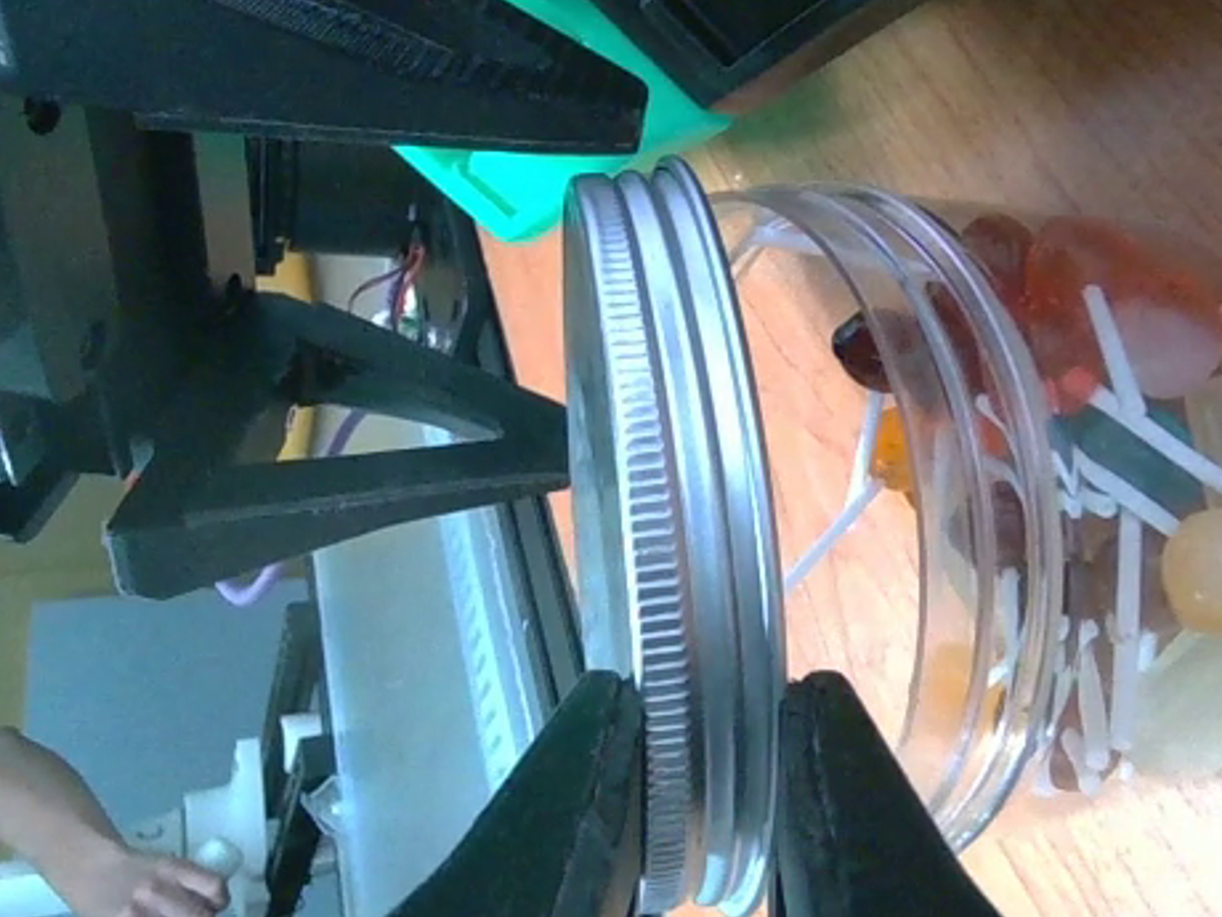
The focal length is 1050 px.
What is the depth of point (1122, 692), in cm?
11.3
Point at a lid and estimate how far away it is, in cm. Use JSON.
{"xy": [681, 578], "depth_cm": 8.6}
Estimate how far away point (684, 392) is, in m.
0.09
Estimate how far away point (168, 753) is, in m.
2.76
